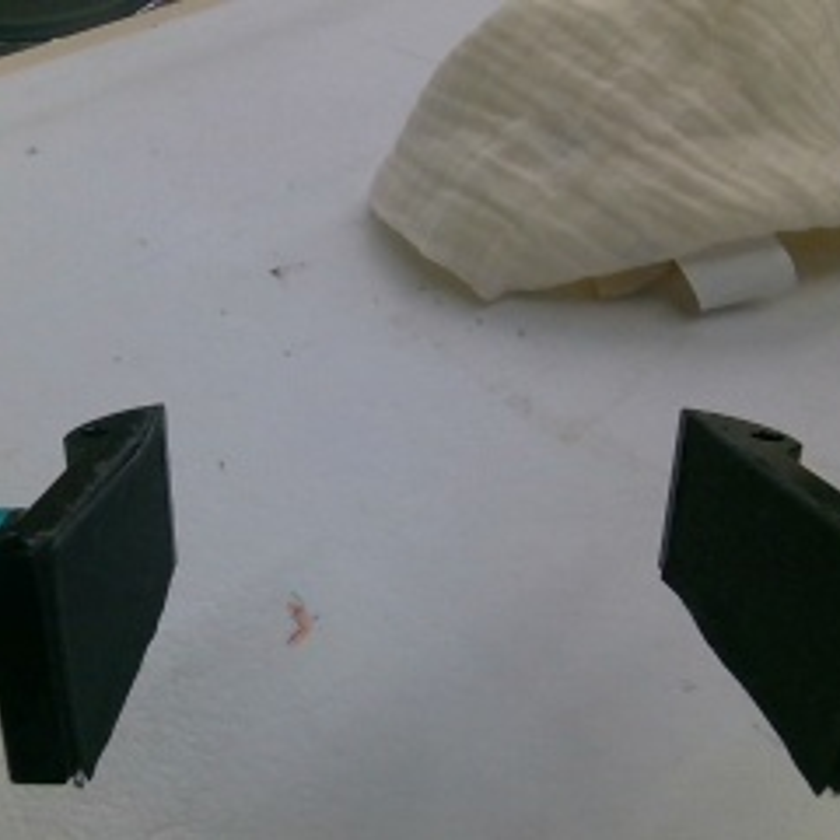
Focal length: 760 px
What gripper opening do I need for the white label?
1.8 cm
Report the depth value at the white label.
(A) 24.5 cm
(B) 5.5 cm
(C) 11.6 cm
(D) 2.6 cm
(A)
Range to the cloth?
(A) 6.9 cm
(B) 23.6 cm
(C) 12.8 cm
(B)
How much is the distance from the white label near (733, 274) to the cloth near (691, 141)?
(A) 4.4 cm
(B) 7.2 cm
(A)
